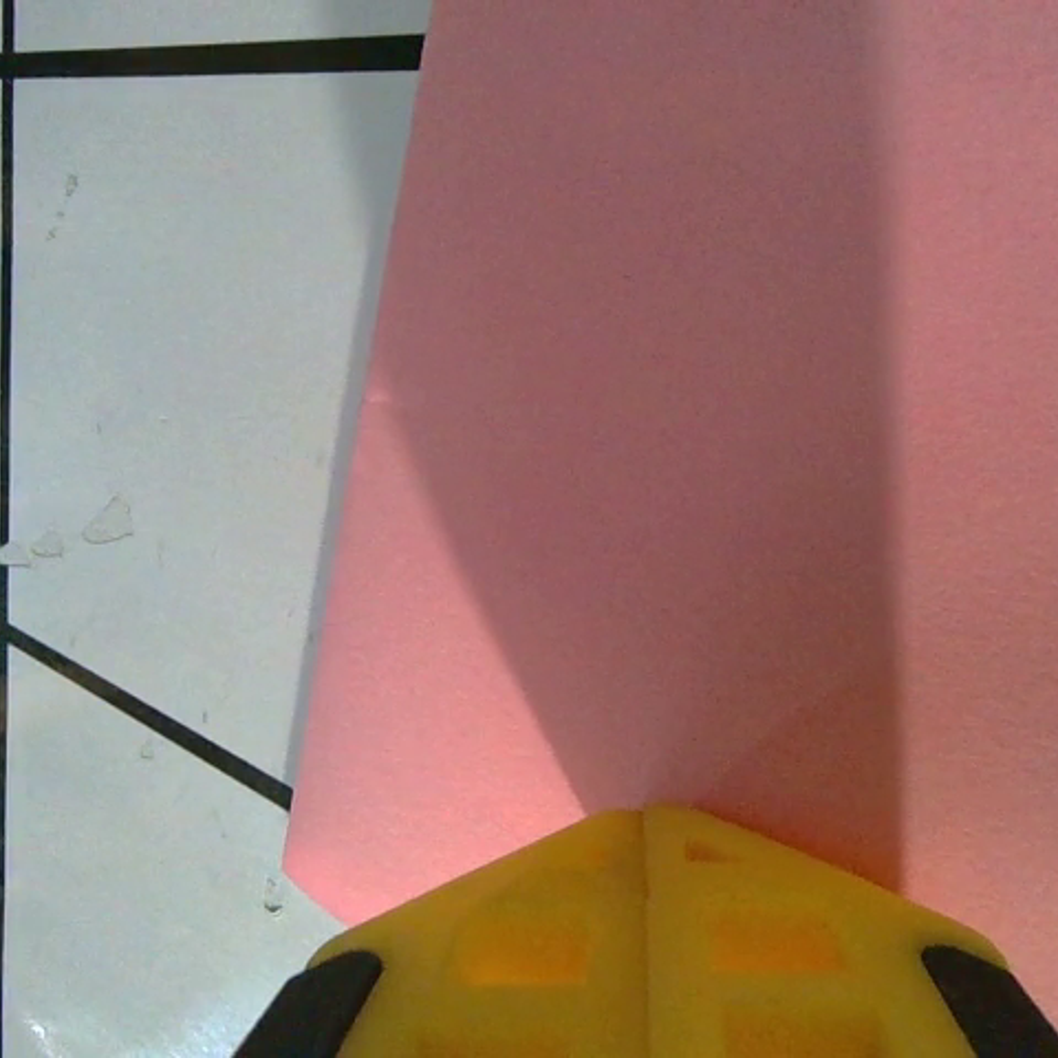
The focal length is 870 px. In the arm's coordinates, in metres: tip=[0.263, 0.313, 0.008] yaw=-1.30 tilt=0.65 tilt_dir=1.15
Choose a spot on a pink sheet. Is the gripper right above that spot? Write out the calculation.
Pink sheet: at (843, 463)
Where the gripper would land: (654, 852)
Gap right in the image ≈ 0.022 m
Gap up in the image ≈ 0.041 m
Image right, in the arm's axes = (cos(yaw), sin(yaw)) = (cos(-1.30), sin(-1.30)) = (0.267, -0.964)
Image up, in the arm's axes = (-sin(yaw), cos(yaw)) = (0.964, 0.267)
Move = gap right × image right + gap up × image up = 0.022 × (0.267, -0.964) + 0.041 × (0.964, 0.267) = (0.045, -0.010) m
New position = tip + move = (0.263, 0.313) + (0.045, -0.010) = (0.308, 0.303) m
Distance to move = √(0.045² + (-0.010)²) = 0.046 m
Lined up (within 0.02 m)? 0.046 ≥ 0.02, so no
